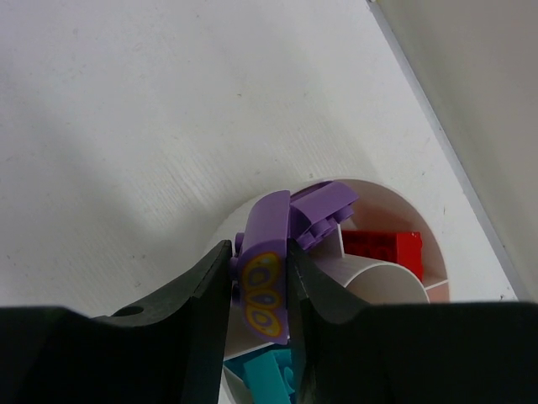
> Which way should a virtual pan shift the view, left or right, so that the red lego at x=400, y=248 drifts toward the edge?
left
> Quick one, camera's view: which side of the red lego at x=400, y=248 is closer to the gripper, left or right?
left
